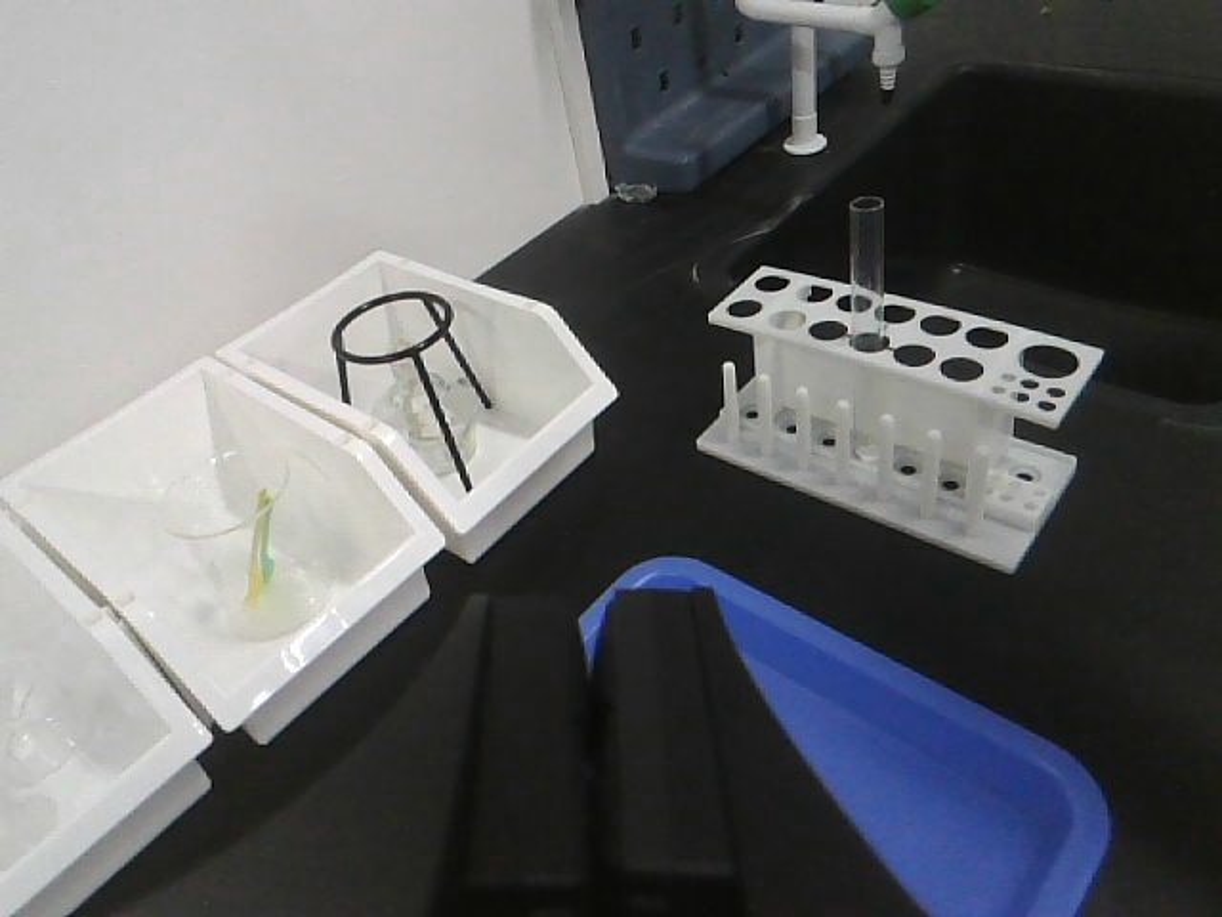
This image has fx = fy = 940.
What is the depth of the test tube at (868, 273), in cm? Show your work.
True span ≈ 9.3 cm
Endpoints: (868, 197), (868, 350)
Apparent span = 350 - 197 = 153 px
Depth = focal length · true span / apparent span = 940 · 9.3 / 153 = 57.1 cm
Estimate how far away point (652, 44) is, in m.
0.946
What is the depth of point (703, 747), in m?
0.088
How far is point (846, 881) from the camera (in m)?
0.072
